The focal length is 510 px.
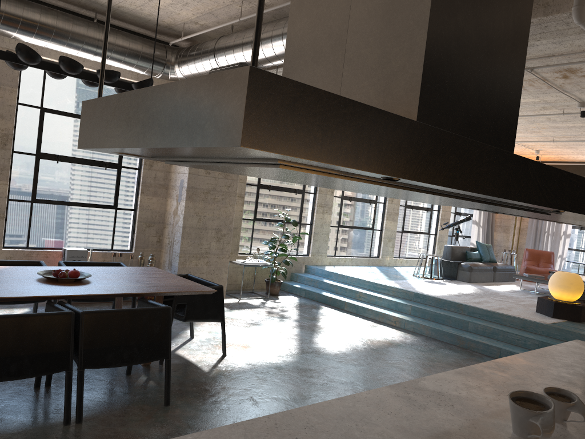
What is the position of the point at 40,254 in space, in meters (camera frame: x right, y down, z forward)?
(-3.40, 0.47, 6.83)

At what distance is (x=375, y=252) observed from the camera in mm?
11625

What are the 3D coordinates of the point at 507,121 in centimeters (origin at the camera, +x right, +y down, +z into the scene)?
(47, -22, 111)

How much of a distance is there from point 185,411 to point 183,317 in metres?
1.22

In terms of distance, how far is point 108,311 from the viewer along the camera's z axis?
362cm

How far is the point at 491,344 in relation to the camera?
6.43m

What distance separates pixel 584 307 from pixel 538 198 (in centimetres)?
712

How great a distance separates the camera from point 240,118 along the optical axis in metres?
0.57

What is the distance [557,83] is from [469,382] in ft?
19.5

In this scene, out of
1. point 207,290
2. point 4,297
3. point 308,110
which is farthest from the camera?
point 207,290

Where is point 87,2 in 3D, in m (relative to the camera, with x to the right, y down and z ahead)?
(-2.50, -2.65, 6.19)

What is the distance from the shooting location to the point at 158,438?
334 cm

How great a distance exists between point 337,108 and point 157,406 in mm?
3704

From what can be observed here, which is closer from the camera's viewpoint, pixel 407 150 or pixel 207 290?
pixel 407 150

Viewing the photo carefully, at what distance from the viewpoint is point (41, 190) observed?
269 inches

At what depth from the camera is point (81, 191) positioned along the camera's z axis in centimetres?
718

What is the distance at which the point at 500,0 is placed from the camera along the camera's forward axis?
1.04 m

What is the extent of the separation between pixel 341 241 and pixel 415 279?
5.99 feet

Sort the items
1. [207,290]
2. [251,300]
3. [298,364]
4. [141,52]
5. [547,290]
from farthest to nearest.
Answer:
1. [547,290]
2. [251,300]
3. [141,52]
4. [298,364]
5. [207,290]

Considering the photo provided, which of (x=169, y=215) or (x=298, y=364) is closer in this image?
(x=298, y=364)

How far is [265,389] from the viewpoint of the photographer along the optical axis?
4.44 metres

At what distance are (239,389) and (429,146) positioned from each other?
13.0 ft

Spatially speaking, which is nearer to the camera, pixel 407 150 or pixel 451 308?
pixel 407 150
